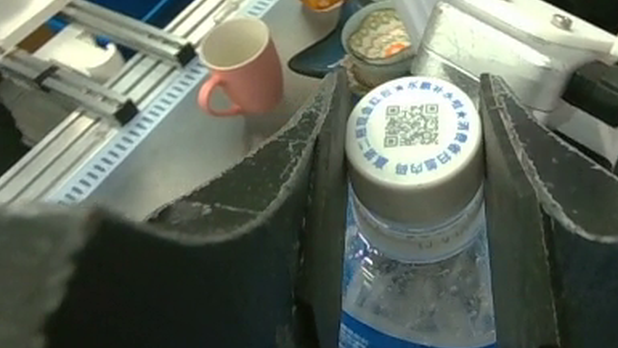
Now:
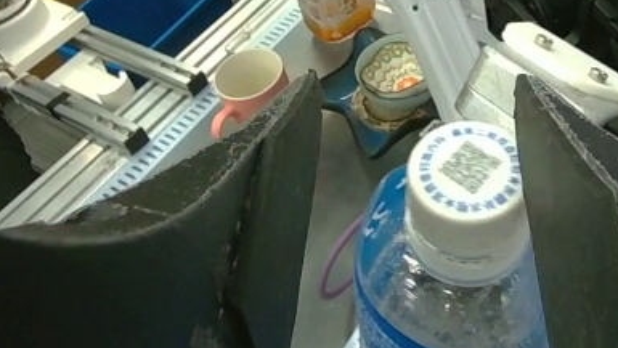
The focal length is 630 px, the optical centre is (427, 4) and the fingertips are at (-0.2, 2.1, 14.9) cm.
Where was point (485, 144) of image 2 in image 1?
[430, 99]
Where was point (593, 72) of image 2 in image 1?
[556, 20]
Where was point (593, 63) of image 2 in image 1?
[554, 10]
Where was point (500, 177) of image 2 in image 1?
[445, 133]
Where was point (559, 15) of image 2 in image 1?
out of view
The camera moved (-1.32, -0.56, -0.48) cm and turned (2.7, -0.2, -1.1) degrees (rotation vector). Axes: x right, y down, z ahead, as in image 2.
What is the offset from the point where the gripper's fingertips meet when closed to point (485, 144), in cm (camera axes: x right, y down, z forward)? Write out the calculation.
In image 1: (430, 99)
Lens distortion: small
Without the rotation = (430, 99) rotated by (-2.7, 0.2, 1.1) degrees = (430, 130)
Parallax in x = 430 - 485 = -55 px
Pixels from centre = 430 - 427 = 3 px
Depth = (focal length · move right - pixels from centre · move ahead) / parallax = (630 · (-1.32) - 3 · (-0.48)) / (-55) = (-831.6 - (-1.44)) / (-55) = -830.16 / (-55) = 15.1 cm
Right of the camera = (x - centre x) · depth / focal length = (485 - 427) · 15.1 / 630 = 1.4 cm
Down from the camera = (y - centre y) · depth / focal length = (144 - 4) · 15.1 / 630 = 3.4 cm
Offset = (right, down, depth) - fingertips = (1.4, 3.4, 15.1) - (-0.2, 2.1, 14.9) = (1.6, 1.3, 0.2) cm
Between the fingers? yes
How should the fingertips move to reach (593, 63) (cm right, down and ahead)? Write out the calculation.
In image 1: (554, 10)
Lens distortion: small
Without the rotation = (554, 10) rotated by (-2.7, 0.2, 1.1) degrees = (556, 42)
Parallax in x = 556 - 593 = -37 px
Pixels from centre = 556 - 427 = 129 px
Depth = (focal length · move right - pixels from centre · move ahead) / parallax = (630 · (-1.32) - 129 · (-0.48)) / (-37) = (-831.6 - (-61.92)) / (-37) = -769.68 / (-37) = 20.8 cm
Right of the camera = (x - centre x) · depth / focal length = (593 - 427) · 20.8 / 630 = 5.5 cm
Down from the camera = (y - centre y) · depth / focal length = (63 - 4) · 20.8 / 630 = 1.9 cm
Offset = (right, down, depth) - fingertips = (5.5, 1.9, 20.8) - (-0.2, 2.1, 14.9) = (5.7, -0.2, 5.9) cm
Between the fingers? no
